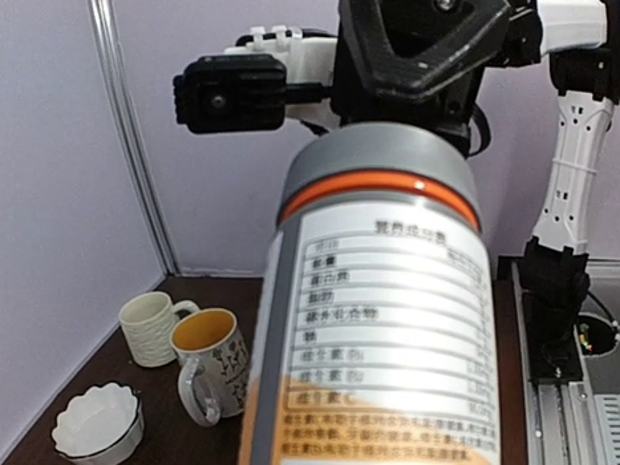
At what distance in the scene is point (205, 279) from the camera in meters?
0.902

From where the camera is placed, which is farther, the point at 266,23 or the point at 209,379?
the point at 266,23

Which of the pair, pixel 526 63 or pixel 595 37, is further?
pixel 595 37

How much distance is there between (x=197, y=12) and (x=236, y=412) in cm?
67.2

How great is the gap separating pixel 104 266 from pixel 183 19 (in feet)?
1.601

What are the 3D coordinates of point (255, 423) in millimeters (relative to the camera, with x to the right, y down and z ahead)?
(-10, 33, 72)

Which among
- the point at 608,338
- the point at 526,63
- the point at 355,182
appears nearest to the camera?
the point at 355,182

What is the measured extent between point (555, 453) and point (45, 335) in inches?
30.43

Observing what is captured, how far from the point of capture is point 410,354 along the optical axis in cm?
6.8

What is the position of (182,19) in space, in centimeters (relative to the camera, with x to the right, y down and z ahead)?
(-24.2, -39.8, 75.5)

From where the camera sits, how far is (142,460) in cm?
49.2

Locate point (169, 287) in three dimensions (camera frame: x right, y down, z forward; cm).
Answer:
(-29.5, 11.0, 90.1)

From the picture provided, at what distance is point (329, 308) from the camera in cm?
7.5

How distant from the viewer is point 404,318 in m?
0.072

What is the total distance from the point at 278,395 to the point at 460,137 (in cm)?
16.1

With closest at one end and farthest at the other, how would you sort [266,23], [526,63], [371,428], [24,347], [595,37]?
[371,428] < [526,63] < [595,37] < [24,347] < [266,23]

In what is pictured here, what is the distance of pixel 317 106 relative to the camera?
229 mm

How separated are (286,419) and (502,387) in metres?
0.519

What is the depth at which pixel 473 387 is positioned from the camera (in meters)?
0.069

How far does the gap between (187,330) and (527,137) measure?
1.929ft

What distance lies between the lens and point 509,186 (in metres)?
0.700

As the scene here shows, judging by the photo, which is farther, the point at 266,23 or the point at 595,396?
the point at 266,23

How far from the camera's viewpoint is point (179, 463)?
0.483m
